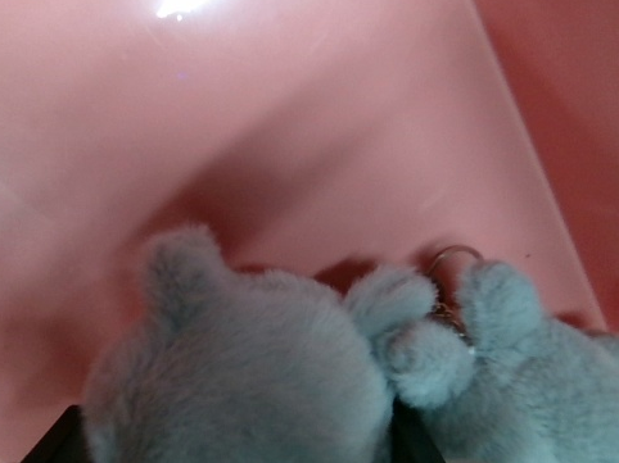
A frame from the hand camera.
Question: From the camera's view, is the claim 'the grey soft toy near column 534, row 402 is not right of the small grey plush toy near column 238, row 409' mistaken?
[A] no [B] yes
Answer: B

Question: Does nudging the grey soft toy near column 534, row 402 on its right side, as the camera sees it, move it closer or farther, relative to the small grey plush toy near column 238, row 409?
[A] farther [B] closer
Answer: B

